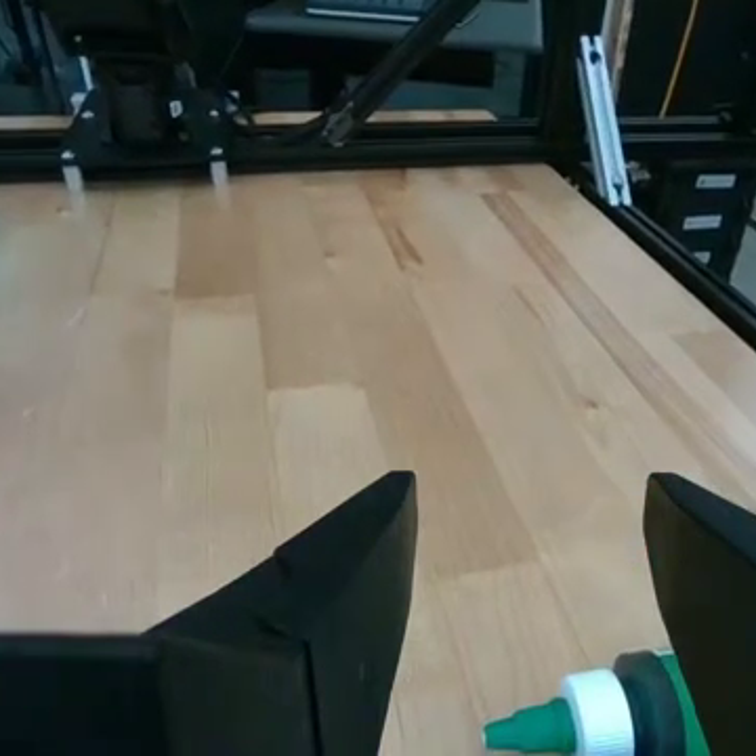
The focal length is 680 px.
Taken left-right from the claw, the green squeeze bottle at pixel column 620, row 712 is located 1.3 inches to the right.
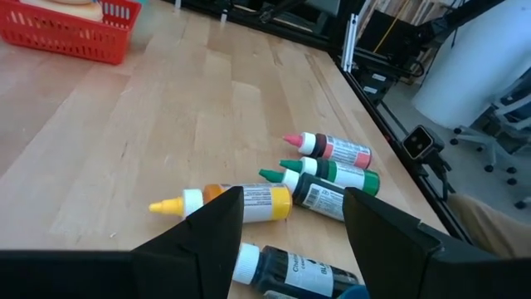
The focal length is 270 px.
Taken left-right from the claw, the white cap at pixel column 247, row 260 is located 1.0 inches to the left.
